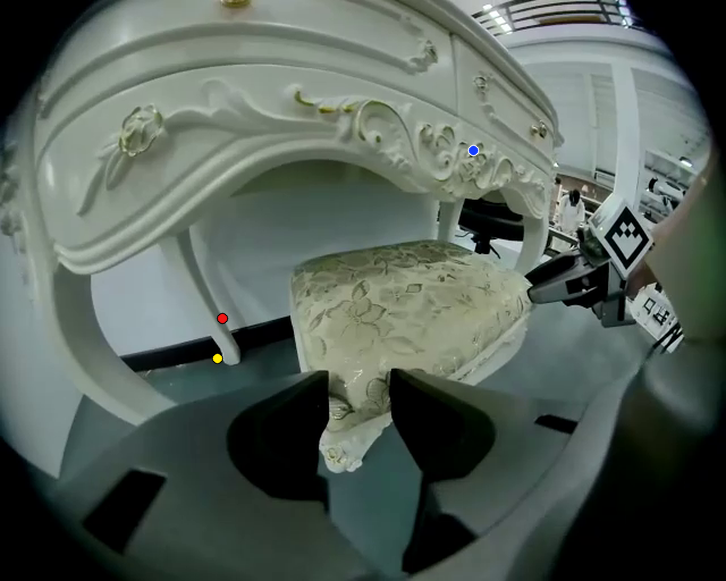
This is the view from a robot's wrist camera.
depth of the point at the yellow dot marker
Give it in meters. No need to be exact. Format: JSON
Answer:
{"answer_m": 0.55}
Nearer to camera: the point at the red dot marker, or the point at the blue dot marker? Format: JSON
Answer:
{"answer": "point at the blue dot marker"}
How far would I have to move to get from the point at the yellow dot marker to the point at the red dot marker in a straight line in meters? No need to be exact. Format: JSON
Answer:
{"answer_m": 0.24}
